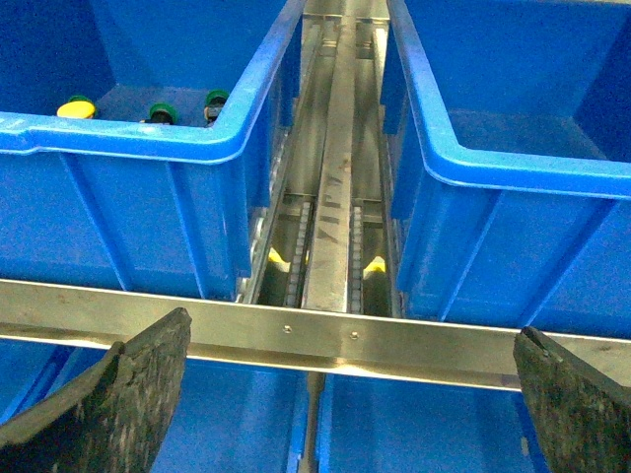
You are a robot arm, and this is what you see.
The bin @ (x=478, y=209), left or right of the fingertips, and how much? In mm, please. Count right as positive.
Answer: 89
From the fingertips, how far forward (along the gripper axis) is the bin @ (x=478, y=209)? In mm, please.
Answer: 133
